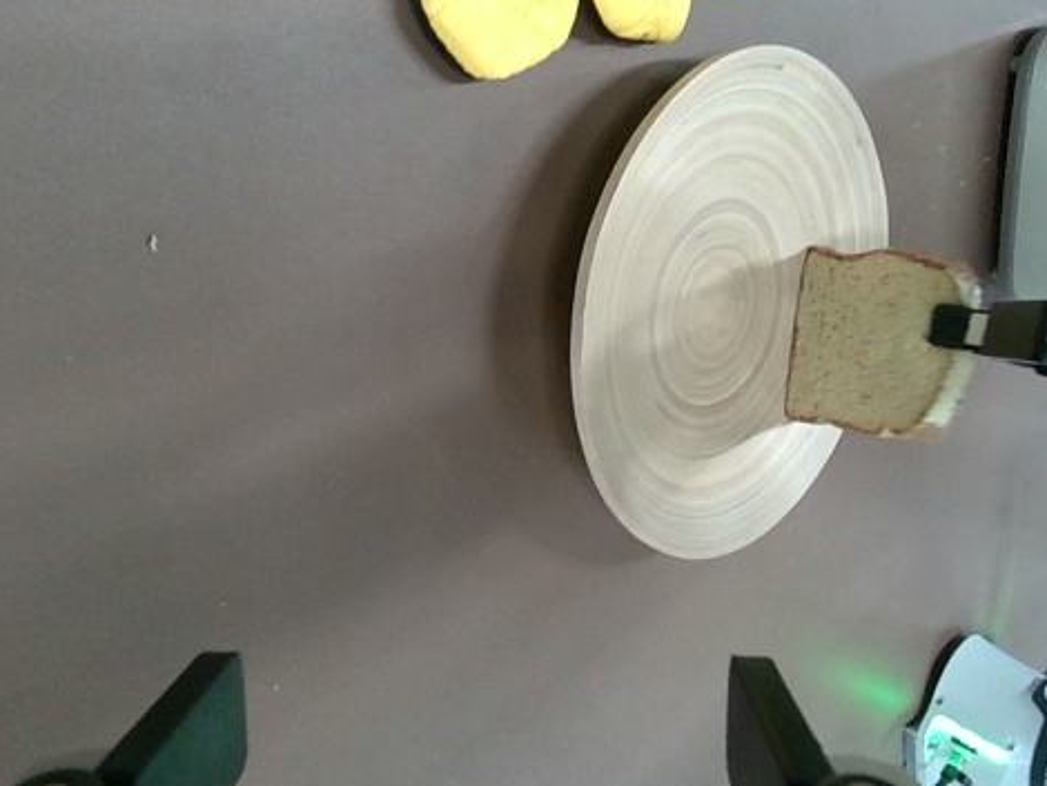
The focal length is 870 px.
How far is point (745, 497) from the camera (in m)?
0.558
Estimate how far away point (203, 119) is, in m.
0.320
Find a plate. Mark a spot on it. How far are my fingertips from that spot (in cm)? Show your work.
Where the fingertips would meet: pixel (485, 710), depth ≈ 16.4 cm
Plate: pixel (751, 163), depth ≈ 50.8 cm
Ahead = object depth − fingertip depth = 50.8 − 16.4 = 34.4 cm
Right of the fingertips ≈ 13.5 cm
Down from the fingertips ≈ -19.2 cm
Straight-line distance = √(ahead² + right² + down²) = √(34.4² + 13.5² + (-19.2)²) = 41.6 cm
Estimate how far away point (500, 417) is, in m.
0.449
